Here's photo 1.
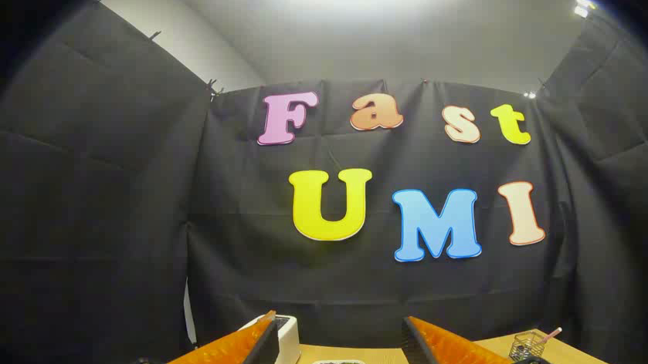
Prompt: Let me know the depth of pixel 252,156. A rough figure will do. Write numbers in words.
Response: forty-one inches

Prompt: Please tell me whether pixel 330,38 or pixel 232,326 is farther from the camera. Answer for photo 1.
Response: pixel 330,38

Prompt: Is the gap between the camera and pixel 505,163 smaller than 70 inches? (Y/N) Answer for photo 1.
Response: Y

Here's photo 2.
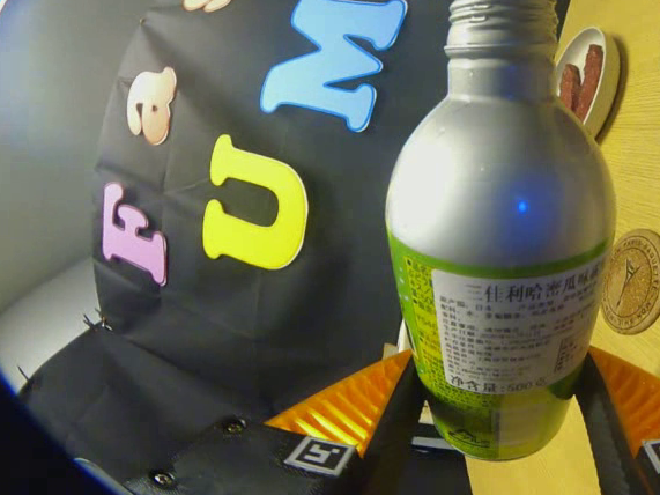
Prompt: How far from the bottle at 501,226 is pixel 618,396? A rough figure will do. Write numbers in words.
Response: three inches

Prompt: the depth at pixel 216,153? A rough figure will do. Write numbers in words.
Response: thirty-four inches

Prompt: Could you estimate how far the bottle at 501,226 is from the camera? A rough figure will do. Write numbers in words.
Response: three inches

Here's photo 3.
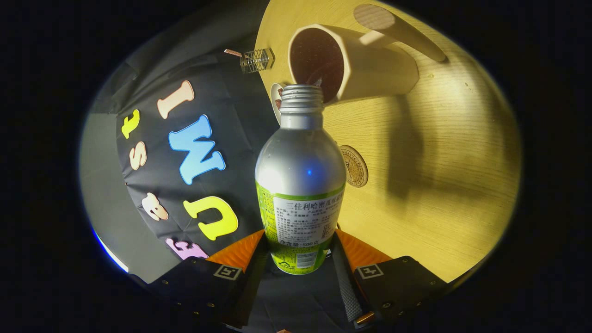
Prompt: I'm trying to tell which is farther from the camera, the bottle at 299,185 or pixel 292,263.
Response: pixel 292,263

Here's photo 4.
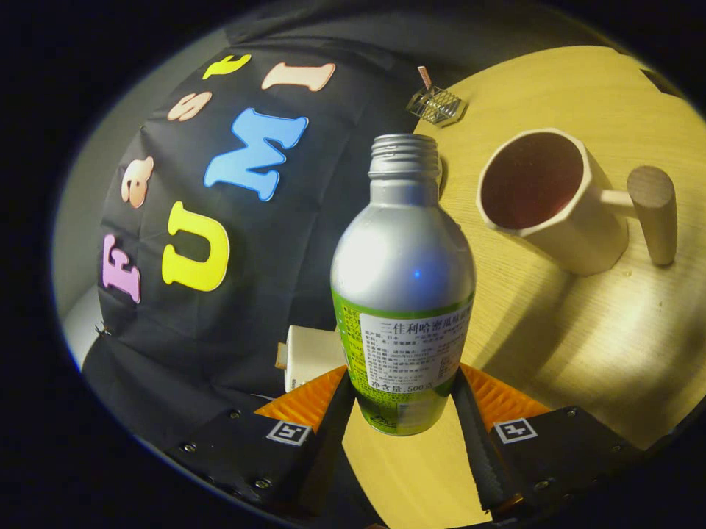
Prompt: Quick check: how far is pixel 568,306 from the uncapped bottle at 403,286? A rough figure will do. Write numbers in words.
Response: seven inches

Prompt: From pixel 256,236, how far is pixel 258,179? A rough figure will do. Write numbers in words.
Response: eight inches

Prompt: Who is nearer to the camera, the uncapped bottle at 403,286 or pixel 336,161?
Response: the uncapped bottle at 403,286

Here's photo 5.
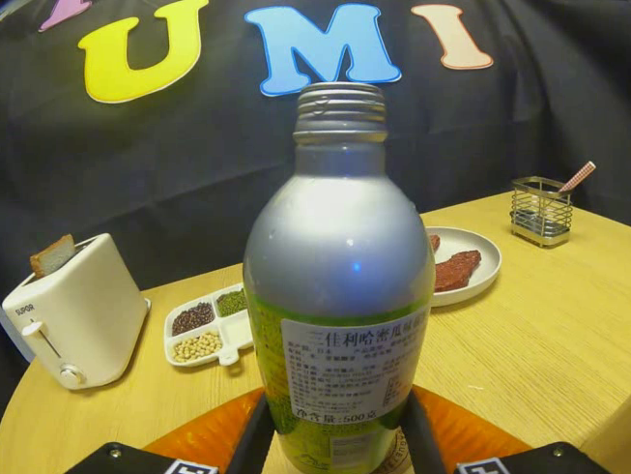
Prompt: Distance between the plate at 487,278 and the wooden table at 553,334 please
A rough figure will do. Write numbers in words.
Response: four inches

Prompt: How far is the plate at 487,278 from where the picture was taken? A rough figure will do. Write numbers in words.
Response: twelve inches

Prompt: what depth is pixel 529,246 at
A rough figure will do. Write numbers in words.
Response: sixteen inches

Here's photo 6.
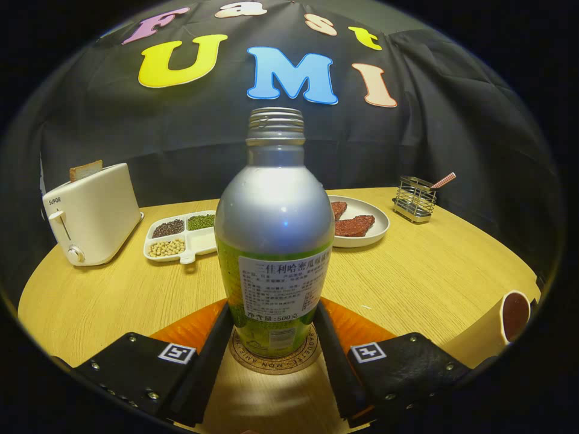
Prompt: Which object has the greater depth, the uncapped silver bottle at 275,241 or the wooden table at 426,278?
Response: the wooden table

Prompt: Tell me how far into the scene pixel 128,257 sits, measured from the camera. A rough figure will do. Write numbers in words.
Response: nine inches

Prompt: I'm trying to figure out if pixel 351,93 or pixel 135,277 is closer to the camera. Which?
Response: pixel 135,277

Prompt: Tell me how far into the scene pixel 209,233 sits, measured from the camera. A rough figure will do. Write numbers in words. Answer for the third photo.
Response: twenty-eight inches

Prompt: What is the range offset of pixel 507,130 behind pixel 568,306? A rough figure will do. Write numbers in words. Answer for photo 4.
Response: four inches

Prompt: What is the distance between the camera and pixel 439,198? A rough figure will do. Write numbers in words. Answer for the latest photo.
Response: twenty-six inches

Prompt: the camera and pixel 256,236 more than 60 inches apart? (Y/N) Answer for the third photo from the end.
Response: N

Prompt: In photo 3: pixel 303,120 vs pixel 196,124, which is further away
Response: pixel 196,124

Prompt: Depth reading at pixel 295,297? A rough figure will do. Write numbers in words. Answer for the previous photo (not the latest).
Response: three inches

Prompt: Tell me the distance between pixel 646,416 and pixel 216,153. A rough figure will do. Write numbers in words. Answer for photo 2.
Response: thirty-six inches

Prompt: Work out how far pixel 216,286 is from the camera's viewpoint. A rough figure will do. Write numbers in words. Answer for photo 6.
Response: eight inches

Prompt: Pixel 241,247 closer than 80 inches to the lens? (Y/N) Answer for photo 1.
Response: Y

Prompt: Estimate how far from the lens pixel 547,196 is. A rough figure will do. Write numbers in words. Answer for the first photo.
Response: thirty-one inches

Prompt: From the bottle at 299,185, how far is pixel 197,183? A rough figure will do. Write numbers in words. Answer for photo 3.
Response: thirty-two inches

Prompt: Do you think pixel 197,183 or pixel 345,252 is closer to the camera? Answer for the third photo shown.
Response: pixel 345,252

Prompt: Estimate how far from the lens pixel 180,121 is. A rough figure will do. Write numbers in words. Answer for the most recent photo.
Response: seventeen inches

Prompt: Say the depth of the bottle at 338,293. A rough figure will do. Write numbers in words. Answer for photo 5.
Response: three inches

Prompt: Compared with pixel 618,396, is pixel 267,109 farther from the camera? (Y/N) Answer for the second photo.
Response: Y

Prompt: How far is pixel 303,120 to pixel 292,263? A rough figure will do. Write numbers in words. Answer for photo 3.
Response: five inches

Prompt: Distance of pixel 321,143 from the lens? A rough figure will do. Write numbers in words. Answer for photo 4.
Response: twenty-six inches

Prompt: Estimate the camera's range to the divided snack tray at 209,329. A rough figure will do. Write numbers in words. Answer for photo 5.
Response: fourteen inches

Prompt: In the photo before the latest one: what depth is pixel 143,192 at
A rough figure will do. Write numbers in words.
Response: twenty-two inches

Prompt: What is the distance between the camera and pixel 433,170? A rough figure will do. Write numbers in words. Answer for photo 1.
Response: thirty-six inches

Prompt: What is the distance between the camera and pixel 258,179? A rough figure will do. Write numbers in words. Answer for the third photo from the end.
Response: twenty-six inches

